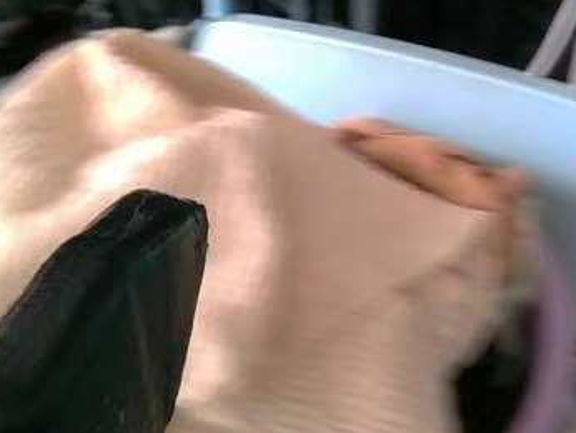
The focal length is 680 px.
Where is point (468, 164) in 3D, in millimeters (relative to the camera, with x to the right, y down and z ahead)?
(96, -28, 347)

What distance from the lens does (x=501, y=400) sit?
307 millimetres

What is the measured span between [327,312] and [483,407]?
0.099 metres

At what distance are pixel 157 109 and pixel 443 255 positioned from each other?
14.0 centimetres

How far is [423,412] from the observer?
25.2 cm

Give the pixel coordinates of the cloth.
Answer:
(265, 283)

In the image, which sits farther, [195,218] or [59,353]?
[195,218]

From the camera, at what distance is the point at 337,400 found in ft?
0.805

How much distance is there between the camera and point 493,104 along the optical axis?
0.446 m

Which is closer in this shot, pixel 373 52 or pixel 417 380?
pixel 417 380

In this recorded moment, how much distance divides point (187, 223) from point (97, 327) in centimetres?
2.6

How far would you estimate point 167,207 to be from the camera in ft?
0.308

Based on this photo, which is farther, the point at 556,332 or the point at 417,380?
the point at 556,332

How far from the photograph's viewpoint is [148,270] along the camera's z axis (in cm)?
8.2

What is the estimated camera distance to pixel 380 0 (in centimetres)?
116.1

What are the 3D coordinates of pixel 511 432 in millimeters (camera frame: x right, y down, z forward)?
(98, 94, 292)

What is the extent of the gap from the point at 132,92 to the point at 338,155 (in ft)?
0.309

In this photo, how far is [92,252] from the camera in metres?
0.078
